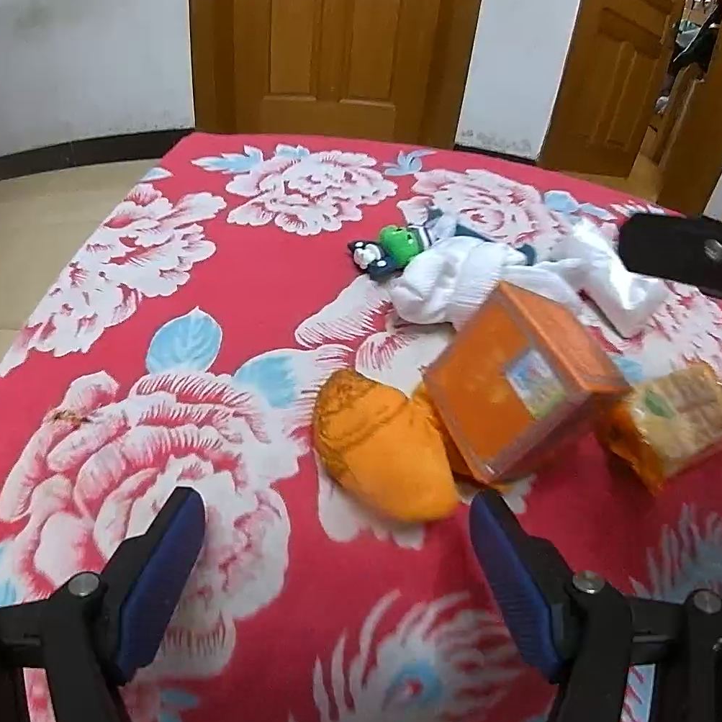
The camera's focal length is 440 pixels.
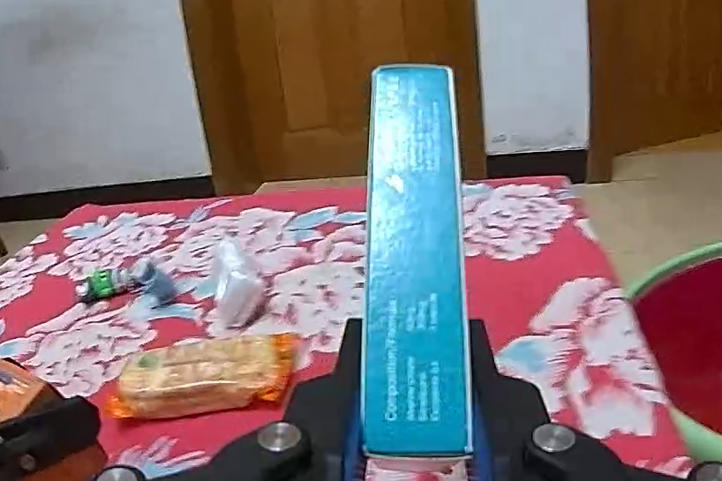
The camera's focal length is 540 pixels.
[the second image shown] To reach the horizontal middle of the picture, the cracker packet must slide right.
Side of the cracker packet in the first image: right.
